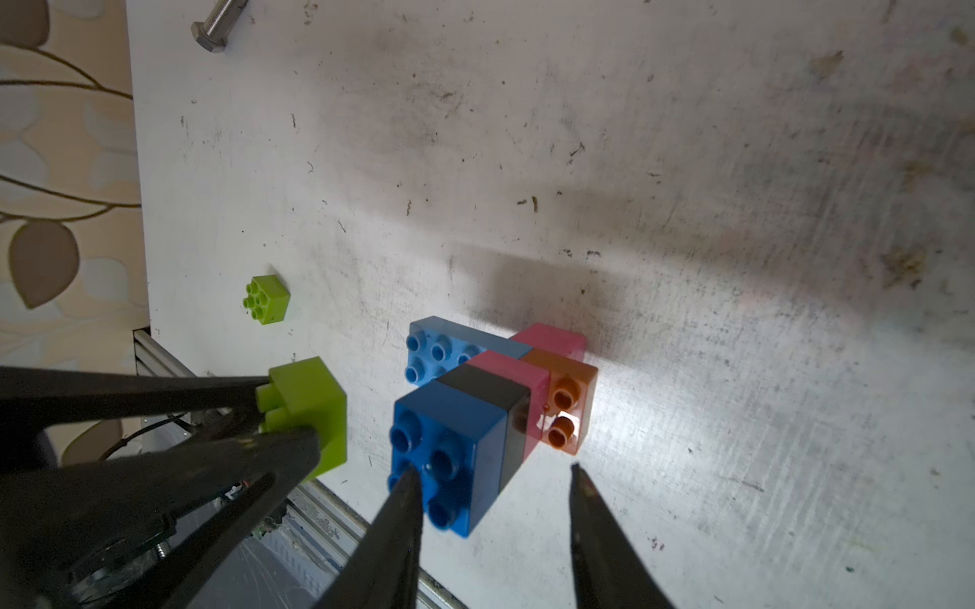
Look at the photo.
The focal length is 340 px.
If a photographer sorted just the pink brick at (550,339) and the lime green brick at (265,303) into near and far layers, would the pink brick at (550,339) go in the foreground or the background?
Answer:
the foreground
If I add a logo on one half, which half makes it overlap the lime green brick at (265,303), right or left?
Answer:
left
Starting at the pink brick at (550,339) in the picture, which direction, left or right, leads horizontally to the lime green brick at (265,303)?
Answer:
left
